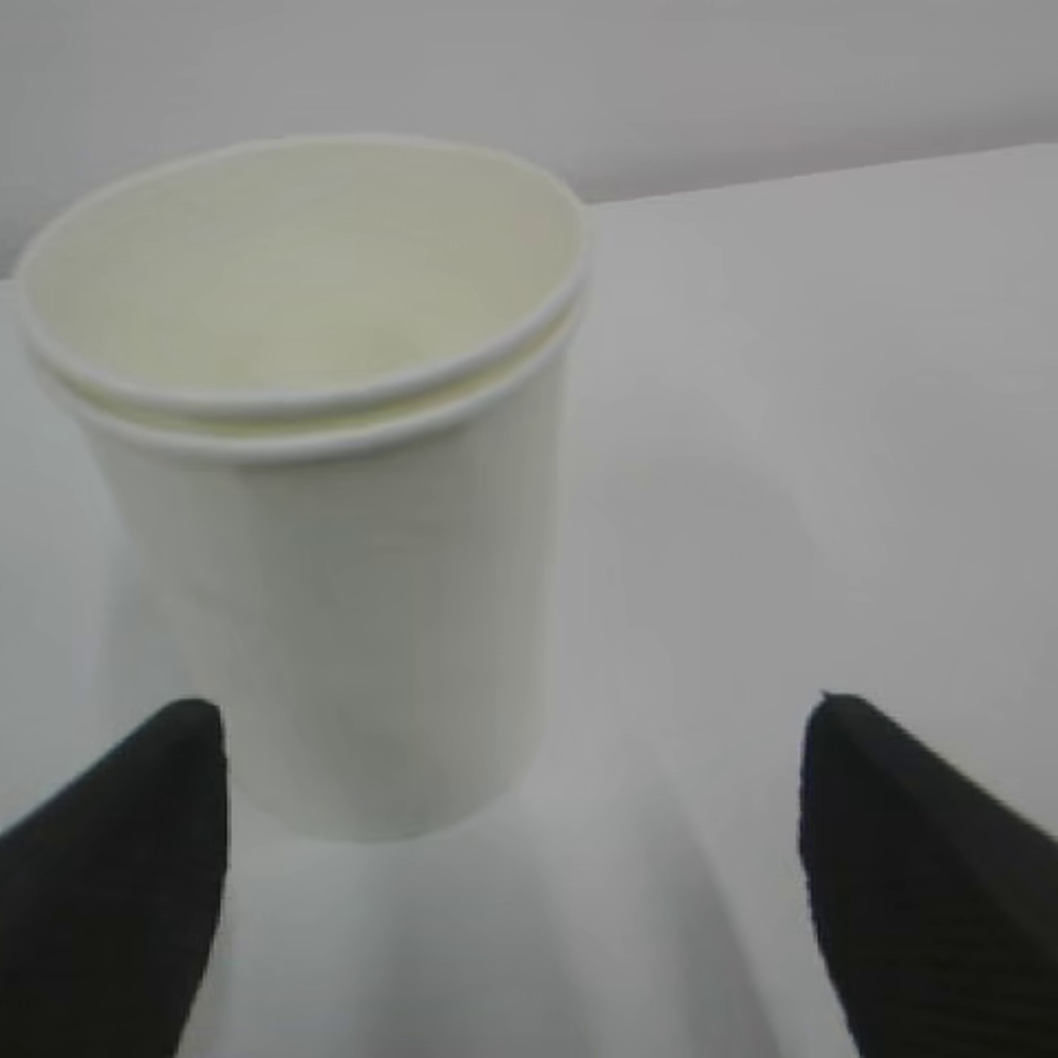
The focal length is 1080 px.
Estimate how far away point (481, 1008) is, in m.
0.143
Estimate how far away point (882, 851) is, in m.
0.096
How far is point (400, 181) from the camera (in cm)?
15.9
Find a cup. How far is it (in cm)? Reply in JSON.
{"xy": [342, 530], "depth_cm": 12.0}
